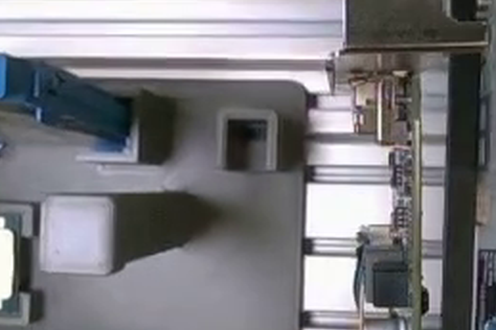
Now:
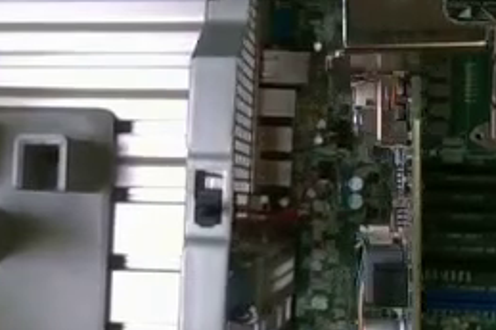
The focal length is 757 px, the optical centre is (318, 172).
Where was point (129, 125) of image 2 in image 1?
[314, 99]
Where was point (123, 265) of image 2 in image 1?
[312, 249]
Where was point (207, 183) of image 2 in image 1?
out of view
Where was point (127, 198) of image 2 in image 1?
[314, 177]
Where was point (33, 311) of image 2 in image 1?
[220, 300]
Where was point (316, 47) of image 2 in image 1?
out of view
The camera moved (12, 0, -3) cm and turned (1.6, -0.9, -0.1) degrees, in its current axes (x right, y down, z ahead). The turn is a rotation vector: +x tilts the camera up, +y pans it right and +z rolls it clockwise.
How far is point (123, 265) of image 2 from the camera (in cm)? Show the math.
Match in image 1: (312, 249)
Lens distortion: small
Without the rotation = (312, 249) rotated by (-1.6, 0.9, 0.1) degrees = (324, 270)
Shift in x = 324 - 123 = 201 px
Pixels from centre = 324 - 318 = 6 px
Depth = (focal length * move right - pixels from centre * move ahead) / shift = (757 * 12 - 6 * (-3)) / 201 = (9084 - (-18)) / 201 = 9102 / 201 = 45.3 cm
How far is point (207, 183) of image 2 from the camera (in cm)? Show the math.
Match in image 1: out of view, so can't triangulate
Depth ~ 26.4 cm
